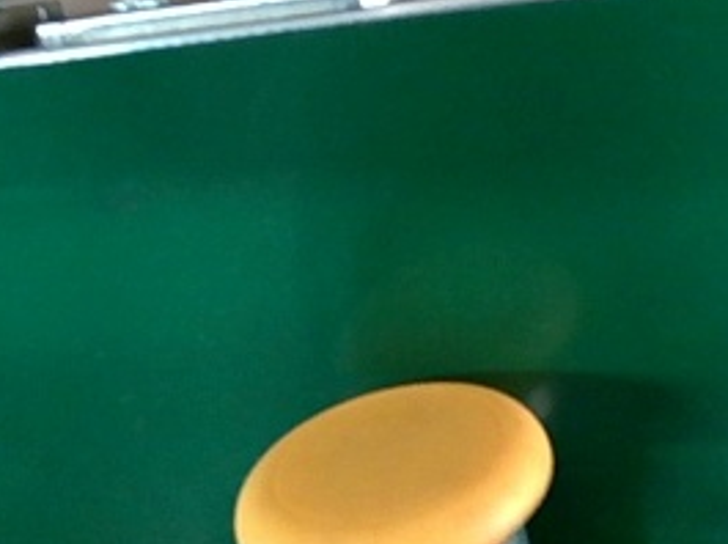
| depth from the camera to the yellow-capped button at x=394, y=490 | 13.4 cm |
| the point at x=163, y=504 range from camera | 16.9 cm |
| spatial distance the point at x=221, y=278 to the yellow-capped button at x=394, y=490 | 3.9 cm |
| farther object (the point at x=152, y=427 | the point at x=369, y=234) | the point at x=152, y=427 |
